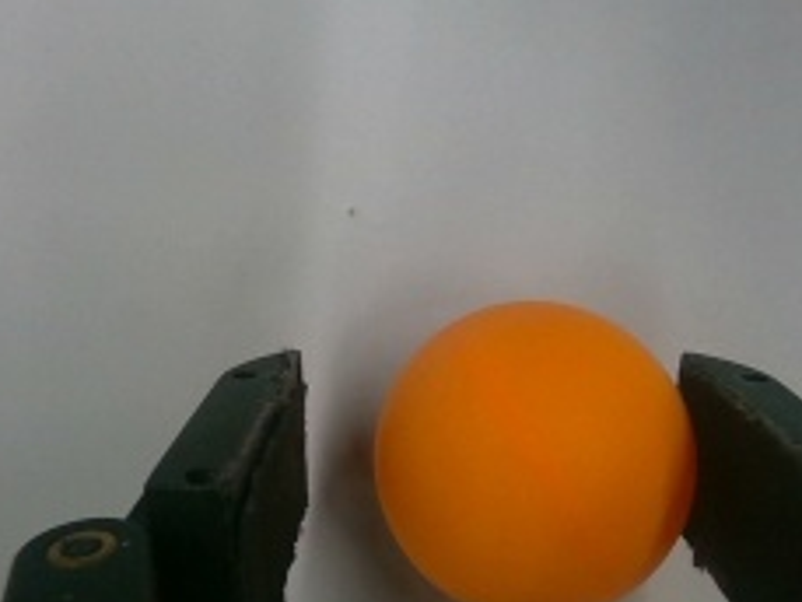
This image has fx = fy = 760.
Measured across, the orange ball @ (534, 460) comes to 3 cm.
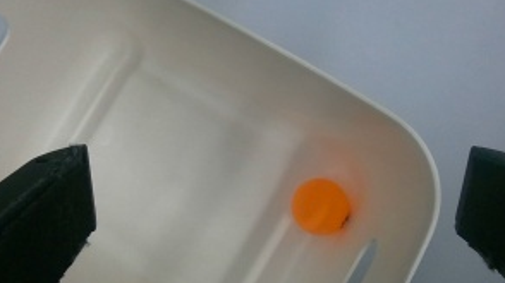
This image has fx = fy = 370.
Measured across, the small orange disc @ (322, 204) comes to 4 cm.
